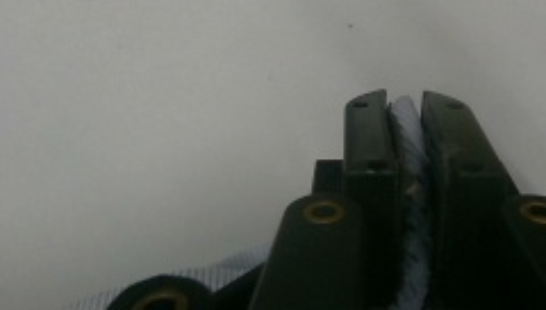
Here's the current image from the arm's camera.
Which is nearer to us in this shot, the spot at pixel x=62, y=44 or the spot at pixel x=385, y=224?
the spot at pixel x=385, y=224

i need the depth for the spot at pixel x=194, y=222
about 156 millimetres

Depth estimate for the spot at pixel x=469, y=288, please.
about 77 millimetres

